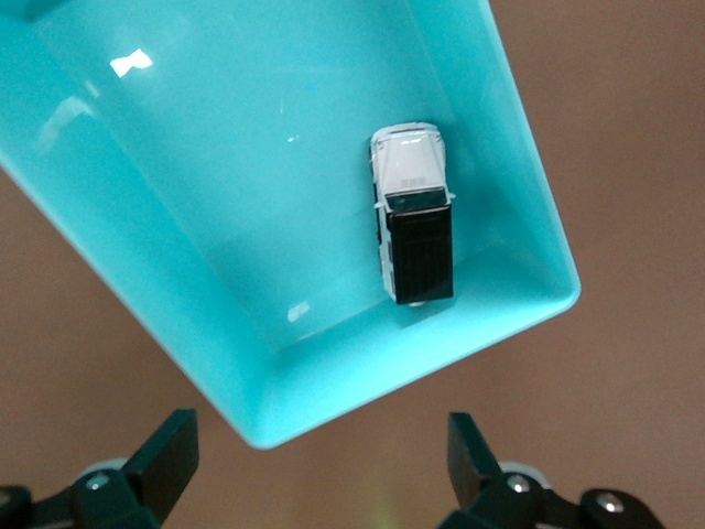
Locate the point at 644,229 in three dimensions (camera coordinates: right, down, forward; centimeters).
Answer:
(25.0, -3.2, 36.4)

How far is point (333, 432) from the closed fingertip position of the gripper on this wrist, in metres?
0.284

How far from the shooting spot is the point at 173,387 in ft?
1.272

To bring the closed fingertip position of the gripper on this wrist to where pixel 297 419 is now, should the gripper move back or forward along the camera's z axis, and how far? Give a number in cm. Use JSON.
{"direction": "forward", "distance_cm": 13.4}

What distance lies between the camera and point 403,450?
0.444 m

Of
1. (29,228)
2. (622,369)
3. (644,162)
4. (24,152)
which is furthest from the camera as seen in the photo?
(622,369)

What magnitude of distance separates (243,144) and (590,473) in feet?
1.671

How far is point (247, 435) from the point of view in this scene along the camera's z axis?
291 mm

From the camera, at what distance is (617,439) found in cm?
46.5

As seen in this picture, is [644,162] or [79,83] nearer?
[79,83]

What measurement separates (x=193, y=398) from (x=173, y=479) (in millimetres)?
287

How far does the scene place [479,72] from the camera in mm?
237

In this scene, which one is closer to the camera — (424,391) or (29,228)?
(29,228)

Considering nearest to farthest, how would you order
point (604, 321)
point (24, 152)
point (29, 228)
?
point (24, 152)
point (29, 228)
point (604, 321)

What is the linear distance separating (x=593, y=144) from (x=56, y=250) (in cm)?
42.6

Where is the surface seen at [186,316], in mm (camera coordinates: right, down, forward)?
(-113, 34, 285)

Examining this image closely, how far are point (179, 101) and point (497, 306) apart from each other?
264mm

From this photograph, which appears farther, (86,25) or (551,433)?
(551,433)

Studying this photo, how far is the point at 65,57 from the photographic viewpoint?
0.905 ft

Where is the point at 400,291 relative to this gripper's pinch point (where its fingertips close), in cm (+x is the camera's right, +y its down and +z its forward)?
(4.4, -4.1, 14.7)

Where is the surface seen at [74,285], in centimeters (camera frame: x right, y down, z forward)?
(-22.6, 1.6, 34.1)

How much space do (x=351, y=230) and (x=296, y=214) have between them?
0.046 metres

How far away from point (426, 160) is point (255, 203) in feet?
0.436

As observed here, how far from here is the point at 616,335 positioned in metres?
0.408

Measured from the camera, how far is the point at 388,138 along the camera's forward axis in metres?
0.294

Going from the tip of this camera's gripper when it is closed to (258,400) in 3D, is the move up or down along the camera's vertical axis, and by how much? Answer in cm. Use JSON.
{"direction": "down", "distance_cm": 4.1}

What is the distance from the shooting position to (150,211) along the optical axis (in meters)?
0.301
